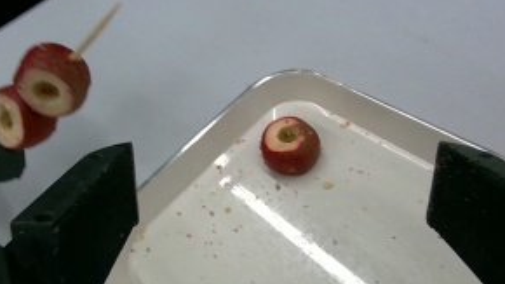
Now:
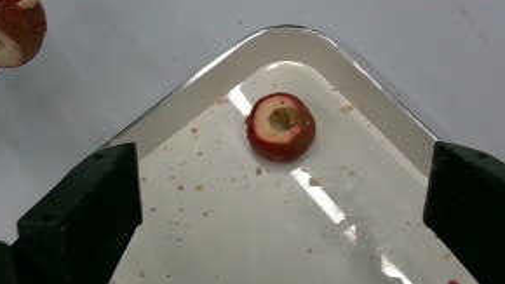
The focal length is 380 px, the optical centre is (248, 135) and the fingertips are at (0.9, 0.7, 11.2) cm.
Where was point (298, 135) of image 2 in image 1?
[303, 142]
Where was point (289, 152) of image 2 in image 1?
[300, 161]
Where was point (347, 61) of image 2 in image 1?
[335, 84]
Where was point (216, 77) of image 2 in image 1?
[231, 122]
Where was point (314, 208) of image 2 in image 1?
[332, 206]
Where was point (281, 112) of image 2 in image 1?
[287, 130]
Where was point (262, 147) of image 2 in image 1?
[276, 162]
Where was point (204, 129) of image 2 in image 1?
[227, 164]
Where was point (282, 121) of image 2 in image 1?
[289, 136]
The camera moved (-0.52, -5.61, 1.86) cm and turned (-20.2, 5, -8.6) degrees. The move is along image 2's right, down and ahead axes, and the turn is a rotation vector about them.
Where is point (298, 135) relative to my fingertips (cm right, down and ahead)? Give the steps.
Same point in image 1: (303, 142)
Lens distortion: small
Without the rotation = (303, 142) rotated by (20.2, -5, 8.6) degrees = (280, 10)
Shift in y = 10 − 135 = -125 px
Pixels from centre = 10 − 135 = -125 px
Depth = (focal length × move down − pixels from centre × move ahead) / shift = (380 × (-5.61) − (-125) × 1.86) / (-125) = (-2131.8 − (-232.5)) / (-125) = -1899.3 / (-125) = 15.2 cm
Right of the camera = (x − centre x) × depth / focal length = (298 − 248) × 15.2 / 380 = 2.0 cm
Down from the camera = (y − centre y) × depth / focal length = (135 − 135) × 15.2 / 380 = 0.0 cm
Offset = (right, down, depth) − fingertips = (2.0, 0.0, 15.2) − (0.9, 0.7, 11.2) = (1.1, -0.7, 4.0) cm
Between the fingers? no
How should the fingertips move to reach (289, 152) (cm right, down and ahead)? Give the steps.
Same point in image 1: (300, 161)
Lens distortion: small
Without the rotation = (300, 161) rotated by (20.2, -5, 8.6) degrees = (273, 30)
Shift in y = 30 − 152 = -122 px
Pixels from centre = 30 − 135 = -105 px
Depth = (focal length × move down − pixels from centre × move ahead) / shift = (380 × (-5.61) − (-105) × 1.86) / (-122) = (-2131.8 − (-195.3)) / (-122) = -1936.5 / (-122) = 15.9 cm
Right of the camera = (x − centre x) × depth / focal length = (289 − 248) × 15.9 / 380 = 1.7 cm
Down from the camera = (y − centre y) × depth / focal length = (152 − 135) × 15.9 / 380 = 0.7 cm
Offset = (right, down, depth) − fingertips = (1.7, 0.7, 15.9) − (0.9, 0.7, 11.2) = (0.8, 0.0, 4.7) cm
Between the fingers? no
